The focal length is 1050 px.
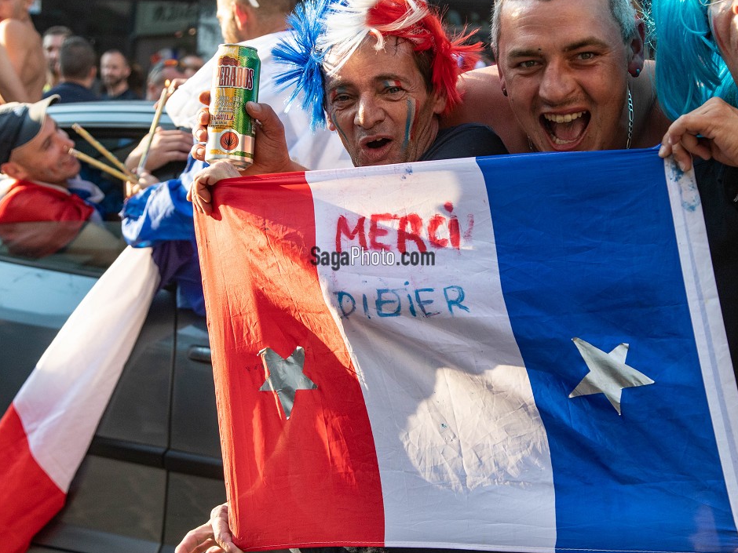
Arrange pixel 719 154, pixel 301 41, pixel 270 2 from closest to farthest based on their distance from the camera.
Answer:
pixel 719 154 < pixel 301 41 < pixel 270 2

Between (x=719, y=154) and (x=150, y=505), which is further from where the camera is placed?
(x=150, y=505)

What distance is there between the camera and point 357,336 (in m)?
2.18

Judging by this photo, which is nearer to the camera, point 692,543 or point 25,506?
point 692,543

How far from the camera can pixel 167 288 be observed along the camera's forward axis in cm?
347

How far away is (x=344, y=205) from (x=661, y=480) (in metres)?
0.84

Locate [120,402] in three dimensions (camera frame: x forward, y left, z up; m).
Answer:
(3.45, 0.81, -0.41)

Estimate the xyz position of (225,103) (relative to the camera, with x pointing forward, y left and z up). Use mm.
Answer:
(2264, 310, 373)

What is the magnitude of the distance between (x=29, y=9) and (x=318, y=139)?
15.8 ft

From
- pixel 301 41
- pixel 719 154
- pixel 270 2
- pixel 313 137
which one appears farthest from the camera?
pixel 270 2

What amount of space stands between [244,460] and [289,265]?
0.42 m

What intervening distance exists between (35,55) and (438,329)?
515 centimetres

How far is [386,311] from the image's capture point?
2160mm

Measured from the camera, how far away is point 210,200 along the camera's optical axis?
2.30 m

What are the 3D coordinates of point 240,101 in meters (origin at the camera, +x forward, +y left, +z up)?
(2.27, 0.28, 0.38)

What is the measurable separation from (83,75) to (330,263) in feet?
15.4

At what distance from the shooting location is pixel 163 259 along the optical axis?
3.41 metres

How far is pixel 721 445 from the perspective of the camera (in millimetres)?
2006

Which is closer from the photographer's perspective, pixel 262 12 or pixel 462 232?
pixel 462 232

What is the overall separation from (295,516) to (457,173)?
2.56 ft

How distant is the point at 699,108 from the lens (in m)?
1.89

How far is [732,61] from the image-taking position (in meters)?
1.96

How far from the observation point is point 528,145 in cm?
245
